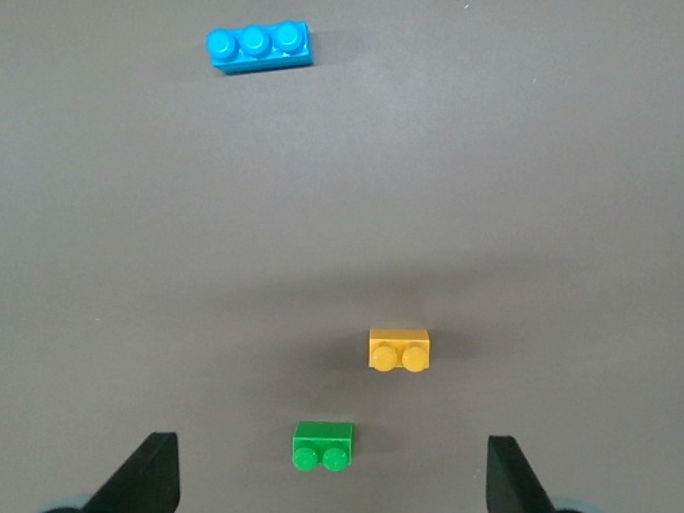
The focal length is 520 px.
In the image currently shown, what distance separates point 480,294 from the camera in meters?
0.561

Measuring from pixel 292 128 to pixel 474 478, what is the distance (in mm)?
444

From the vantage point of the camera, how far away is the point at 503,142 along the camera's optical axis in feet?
1.737

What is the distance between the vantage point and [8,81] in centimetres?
55.1

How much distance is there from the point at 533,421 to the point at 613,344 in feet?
0.406

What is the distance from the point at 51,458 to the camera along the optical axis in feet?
2.063

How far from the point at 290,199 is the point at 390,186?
106 mm

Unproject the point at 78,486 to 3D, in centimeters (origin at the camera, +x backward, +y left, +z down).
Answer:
(-63.4, 31.1, 27.2)

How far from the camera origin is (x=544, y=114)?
1.709ft

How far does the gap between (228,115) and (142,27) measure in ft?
0.397

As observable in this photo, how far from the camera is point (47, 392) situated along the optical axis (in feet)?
2.013

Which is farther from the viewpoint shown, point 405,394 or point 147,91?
point 405,394

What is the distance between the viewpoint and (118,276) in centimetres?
58.2

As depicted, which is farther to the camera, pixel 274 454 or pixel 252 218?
pixel 274 454

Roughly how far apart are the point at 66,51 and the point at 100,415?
398 mm

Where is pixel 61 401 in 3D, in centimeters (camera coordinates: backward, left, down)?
(-61.5, 32.1, 16.6)

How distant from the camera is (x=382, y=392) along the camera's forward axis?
589 millimetres

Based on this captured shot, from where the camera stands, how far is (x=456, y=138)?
53.2cm

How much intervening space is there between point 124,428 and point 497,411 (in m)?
0.428

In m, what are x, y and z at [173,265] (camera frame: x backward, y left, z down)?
(-0.576, 0.182, 0.009)

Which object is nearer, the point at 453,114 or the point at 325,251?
the point at 453,114
